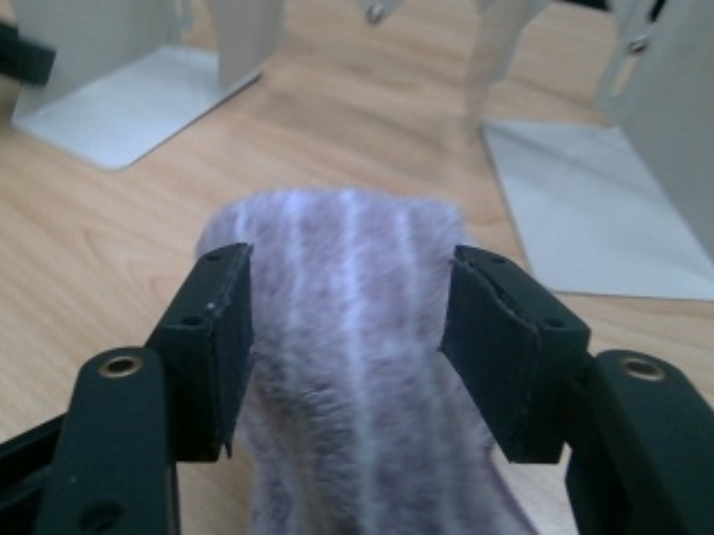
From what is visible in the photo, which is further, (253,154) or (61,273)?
(253,154)

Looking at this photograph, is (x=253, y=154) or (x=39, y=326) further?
(x=253, y=154)

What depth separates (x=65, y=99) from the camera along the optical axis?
0.285 meters

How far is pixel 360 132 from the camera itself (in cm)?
28.7

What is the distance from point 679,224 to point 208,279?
0.252 meters

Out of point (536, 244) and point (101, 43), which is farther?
point (101, 43)

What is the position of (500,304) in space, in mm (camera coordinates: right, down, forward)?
(24, 6, 86)

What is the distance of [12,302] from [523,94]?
320 millimetres

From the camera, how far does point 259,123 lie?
0.284m

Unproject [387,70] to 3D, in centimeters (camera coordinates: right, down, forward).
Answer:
(2.0, -13.9, 34.4)

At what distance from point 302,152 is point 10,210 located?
14.9 centimetres

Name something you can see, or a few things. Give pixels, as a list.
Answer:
- striped cloth (346, 368)

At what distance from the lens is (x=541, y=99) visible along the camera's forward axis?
33.3 cm

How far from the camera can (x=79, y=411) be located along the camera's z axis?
0.057 metres

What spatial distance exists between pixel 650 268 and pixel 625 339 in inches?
1.90

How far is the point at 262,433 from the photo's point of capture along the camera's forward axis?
128mm

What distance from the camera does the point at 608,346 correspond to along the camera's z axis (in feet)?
0.648

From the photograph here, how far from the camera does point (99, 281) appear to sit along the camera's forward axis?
0.193 meters
